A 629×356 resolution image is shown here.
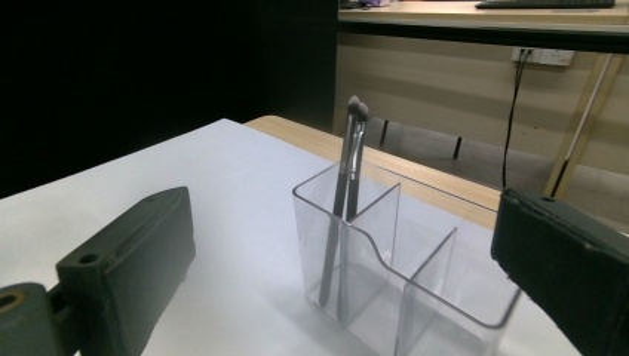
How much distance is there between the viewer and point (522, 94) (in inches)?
46.21

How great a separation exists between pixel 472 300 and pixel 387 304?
6.2cm

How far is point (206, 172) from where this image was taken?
42.4 cm

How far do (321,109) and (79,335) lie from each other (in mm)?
1326

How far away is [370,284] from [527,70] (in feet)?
4.175

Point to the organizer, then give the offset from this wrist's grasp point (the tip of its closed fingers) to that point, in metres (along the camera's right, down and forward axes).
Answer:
(414,295), offset (0.041, 0.052, 0.046)

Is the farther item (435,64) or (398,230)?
(435,64)

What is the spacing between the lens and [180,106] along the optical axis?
0.843 meters

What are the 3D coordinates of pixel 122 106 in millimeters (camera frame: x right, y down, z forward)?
(-437, -162, 731)

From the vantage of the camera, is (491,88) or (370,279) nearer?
(370,279)

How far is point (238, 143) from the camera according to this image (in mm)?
496

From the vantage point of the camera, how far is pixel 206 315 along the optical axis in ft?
0.803

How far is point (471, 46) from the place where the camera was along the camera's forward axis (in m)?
1.217

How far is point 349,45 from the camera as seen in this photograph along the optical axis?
155.7cm

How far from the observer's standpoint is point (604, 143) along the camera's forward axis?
1.089 meters

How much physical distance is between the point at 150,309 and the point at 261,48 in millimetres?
1029

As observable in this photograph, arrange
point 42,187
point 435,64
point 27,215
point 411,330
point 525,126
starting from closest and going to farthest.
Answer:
point 411,330 < point 27,215 < point 42,187 < point 525,126 < point 435,64

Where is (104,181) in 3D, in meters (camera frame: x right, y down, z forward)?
(-0.275, 0.006, 0.420)

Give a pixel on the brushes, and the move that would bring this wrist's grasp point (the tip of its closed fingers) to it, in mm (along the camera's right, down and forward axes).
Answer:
(346, 184), offset (13, -2, 105)
